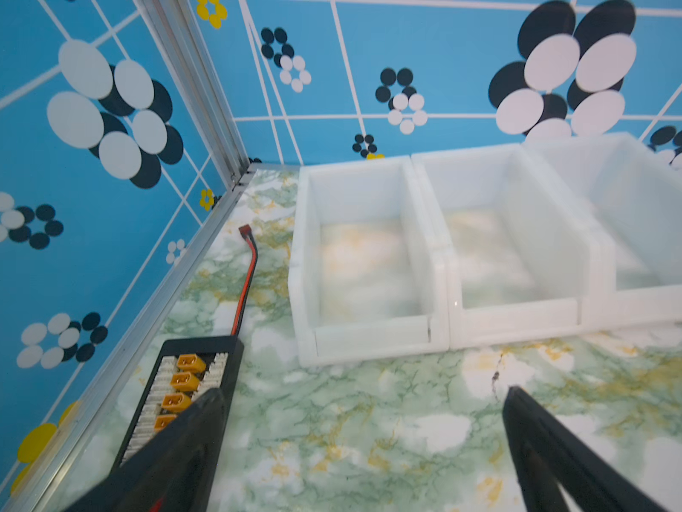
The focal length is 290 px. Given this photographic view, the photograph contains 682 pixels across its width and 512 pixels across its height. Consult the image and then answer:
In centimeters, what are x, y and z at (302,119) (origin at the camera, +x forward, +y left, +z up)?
(41.8, 5.4, 18.9)

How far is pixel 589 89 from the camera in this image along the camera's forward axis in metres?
0.312

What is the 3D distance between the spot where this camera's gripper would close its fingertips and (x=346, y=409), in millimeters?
159

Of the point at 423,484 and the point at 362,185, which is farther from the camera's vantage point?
the point at 362,185

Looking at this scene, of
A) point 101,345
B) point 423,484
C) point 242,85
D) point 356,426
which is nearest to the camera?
point 423,484

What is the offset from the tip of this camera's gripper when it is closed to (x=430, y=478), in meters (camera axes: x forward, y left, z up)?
(0.109, -0.057, -0.100)

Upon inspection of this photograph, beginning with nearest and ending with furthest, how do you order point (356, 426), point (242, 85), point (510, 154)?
1. point (356, 426)
2. point (510, 154)
3. point (242, 85)

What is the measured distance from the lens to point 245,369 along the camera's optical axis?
0.270m

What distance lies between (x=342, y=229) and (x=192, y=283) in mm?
177

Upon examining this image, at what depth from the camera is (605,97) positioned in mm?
314

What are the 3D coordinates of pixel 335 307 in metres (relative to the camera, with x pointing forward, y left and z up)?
(0.296, 0.003, -0.047)

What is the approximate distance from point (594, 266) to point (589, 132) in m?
0.246

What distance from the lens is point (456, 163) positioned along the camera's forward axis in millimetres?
298

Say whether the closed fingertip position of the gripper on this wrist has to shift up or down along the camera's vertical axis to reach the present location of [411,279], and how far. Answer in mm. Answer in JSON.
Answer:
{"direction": "up", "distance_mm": 23}

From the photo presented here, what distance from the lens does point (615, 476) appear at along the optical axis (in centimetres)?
6.0

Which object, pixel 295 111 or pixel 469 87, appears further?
pixel 295 111

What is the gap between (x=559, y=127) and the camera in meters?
0.347

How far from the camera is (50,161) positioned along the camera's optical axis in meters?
0.270

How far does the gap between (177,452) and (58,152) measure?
0.319 m

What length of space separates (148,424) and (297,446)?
0.374 ft

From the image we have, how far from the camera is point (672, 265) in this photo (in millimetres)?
260

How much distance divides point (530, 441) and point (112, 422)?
0.307 m

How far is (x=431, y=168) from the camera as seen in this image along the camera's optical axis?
0.990ft

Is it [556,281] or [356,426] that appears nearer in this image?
[356,426]

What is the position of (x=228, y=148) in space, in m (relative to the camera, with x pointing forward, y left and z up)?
(0.448, 0.171, 0.157)

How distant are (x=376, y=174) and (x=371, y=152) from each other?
0.140 metres

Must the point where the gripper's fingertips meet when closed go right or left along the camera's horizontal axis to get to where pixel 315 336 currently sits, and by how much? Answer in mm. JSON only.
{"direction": "left", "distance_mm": 25}
